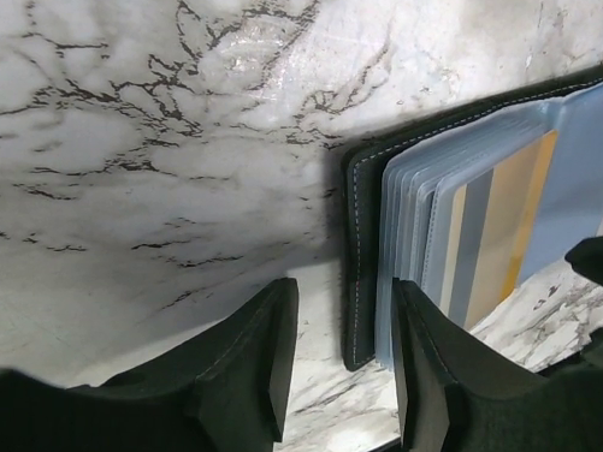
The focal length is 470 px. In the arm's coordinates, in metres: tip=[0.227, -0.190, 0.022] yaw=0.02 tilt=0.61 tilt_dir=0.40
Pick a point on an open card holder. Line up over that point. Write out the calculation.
Open card holder: at (360, 238)
Where the gripper would land: (324, 269)
Error right in the image: about 0.009 m
Error up in the image: about 0.015 m
Image right, in the arm's axes = (cos(yaw), sin(yaw)) = (cos(0.02), sin(0.02)) = (1.000, 0.020)
Image up, in the arm's axes = (-sin(yaw), cos(yaw)) = (-0.020, 1.000)
Move = error right * image right + error up * image up = 0.009 * (1.000, 0.020) + 0.015 * (-0.020, 1.000) = (0.009, 0.015) m
Target = tip + move = (0.227, -0.190) + (0.009, 0.015) = (0.236, -0.175) m
Length of the move = sqrt(0.009^2 + 0.015^2) = 0.017 m
Lined up before the move (within 0.02 m)? 0.017 < 0.02, so yes
